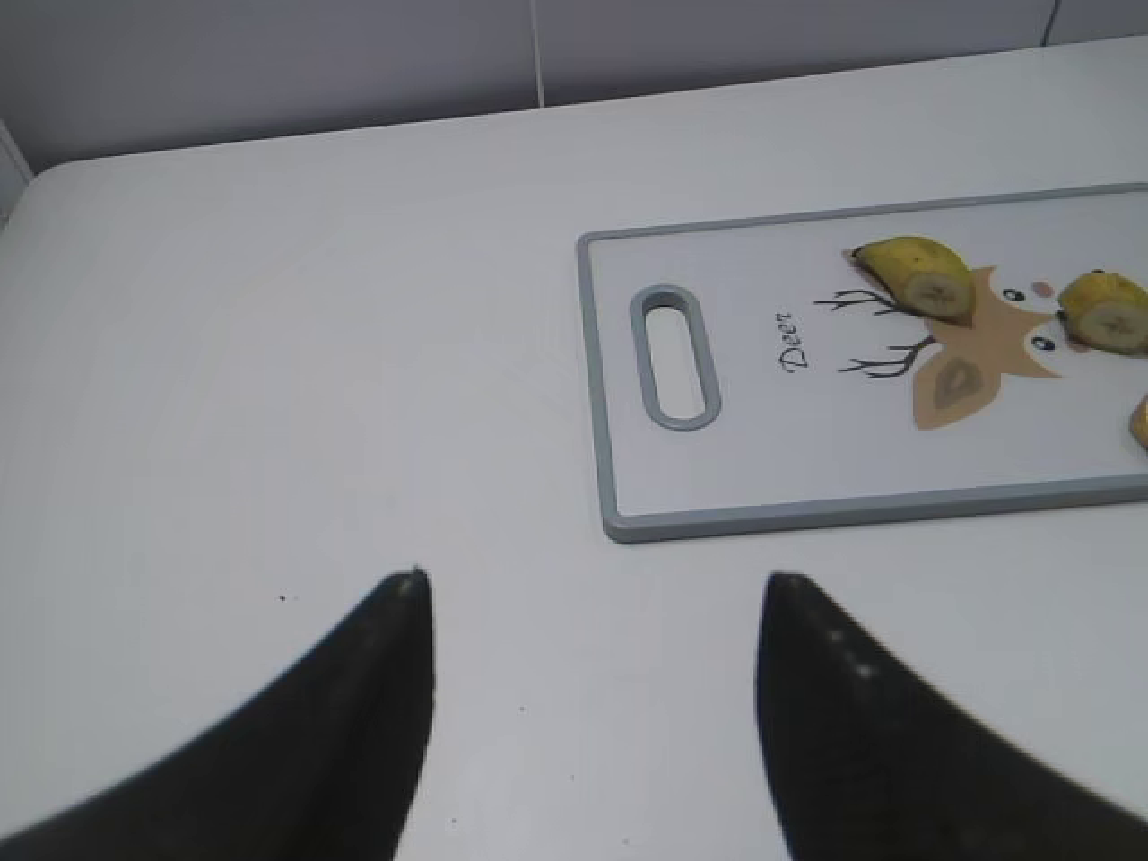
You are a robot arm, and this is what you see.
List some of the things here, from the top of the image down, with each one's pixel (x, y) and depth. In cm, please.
yellow banana piece: [922, 275], 47.7 cm
yellow banana piece: [1104, 311], 45.0 cm
white cutting board: [826, 409], 45.2 cm

